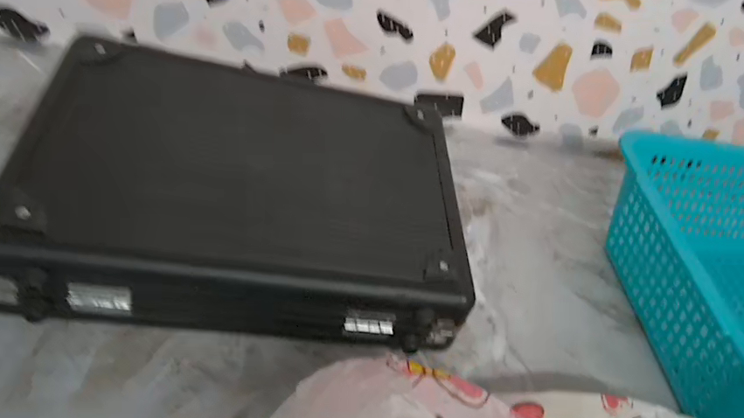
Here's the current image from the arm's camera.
* **the black case - width (cm):** 18.9
* **true length of the black case (cm):** 28.1
